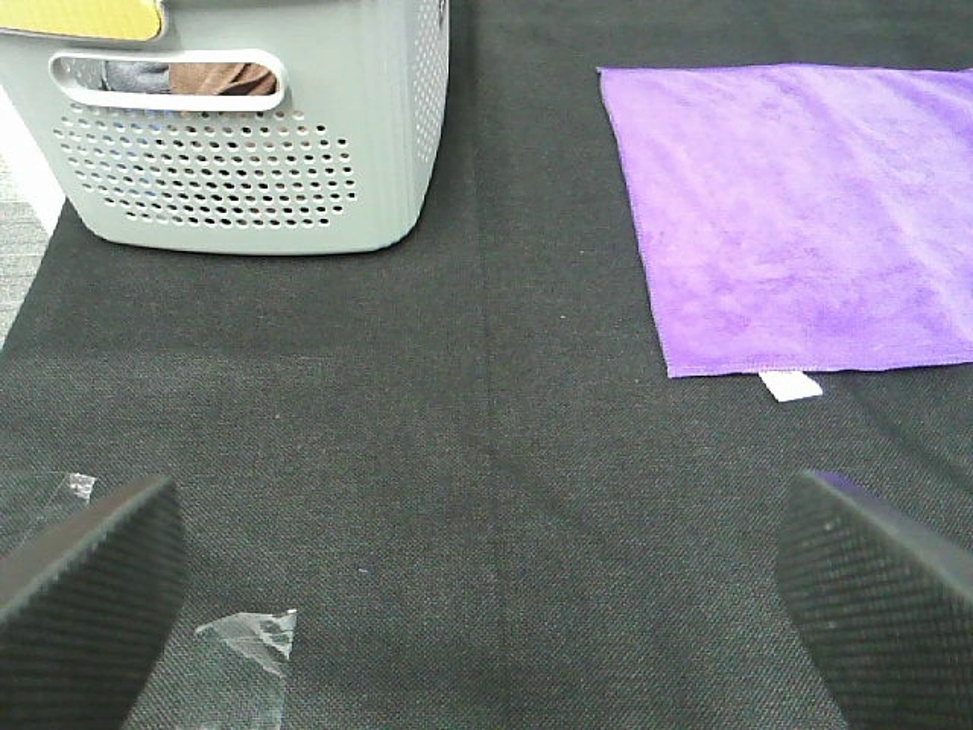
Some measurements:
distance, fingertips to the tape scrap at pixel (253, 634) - 28.3 cm
